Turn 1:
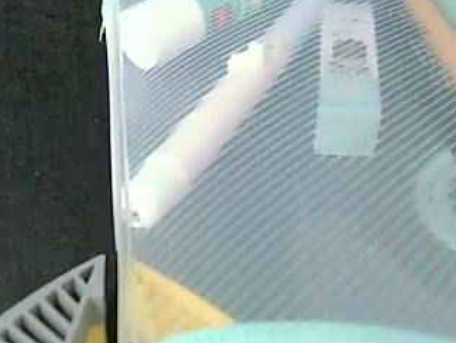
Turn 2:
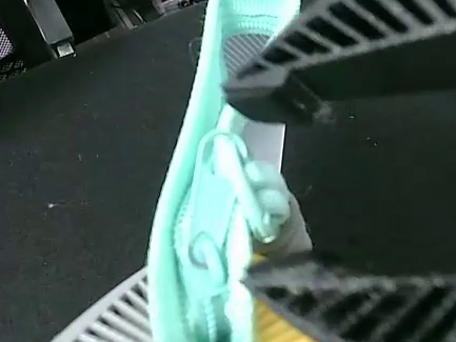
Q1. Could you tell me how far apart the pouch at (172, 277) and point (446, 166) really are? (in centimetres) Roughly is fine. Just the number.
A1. 29

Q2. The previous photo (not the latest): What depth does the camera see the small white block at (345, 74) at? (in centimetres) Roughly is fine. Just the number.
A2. 24

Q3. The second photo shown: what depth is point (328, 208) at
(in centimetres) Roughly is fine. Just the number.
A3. 33

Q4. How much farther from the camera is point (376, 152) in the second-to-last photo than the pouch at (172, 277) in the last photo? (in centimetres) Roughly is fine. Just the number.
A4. 12

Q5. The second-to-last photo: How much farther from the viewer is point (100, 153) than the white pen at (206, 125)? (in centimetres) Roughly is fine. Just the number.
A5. 4

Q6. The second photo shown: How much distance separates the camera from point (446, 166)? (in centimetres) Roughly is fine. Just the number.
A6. 34

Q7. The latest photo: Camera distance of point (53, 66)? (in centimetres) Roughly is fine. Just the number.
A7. 46

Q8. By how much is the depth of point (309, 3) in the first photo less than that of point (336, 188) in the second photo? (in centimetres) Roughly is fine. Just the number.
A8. 9

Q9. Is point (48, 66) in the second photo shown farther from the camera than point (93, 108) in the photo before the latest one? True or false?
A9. true

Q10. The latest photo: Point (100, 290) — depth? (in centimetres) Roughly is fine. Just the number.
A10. 32

